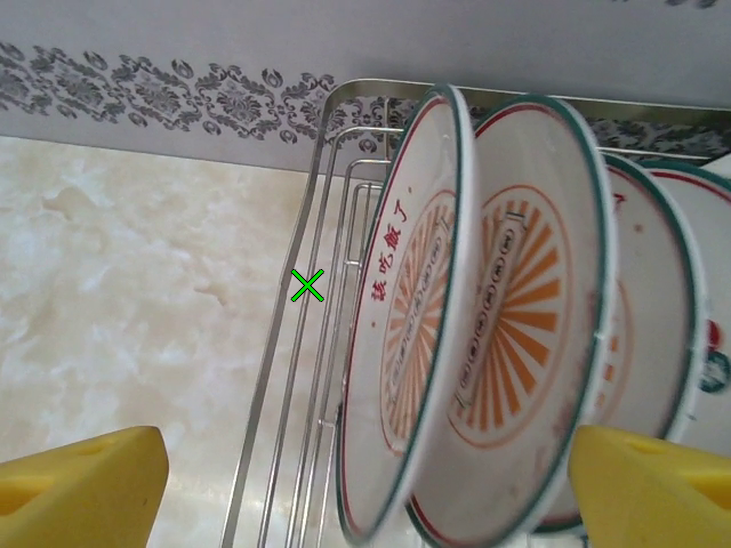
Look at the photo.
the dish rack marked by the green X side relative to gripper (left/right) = left
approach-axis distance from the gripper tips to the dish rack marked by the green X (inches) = 9.0
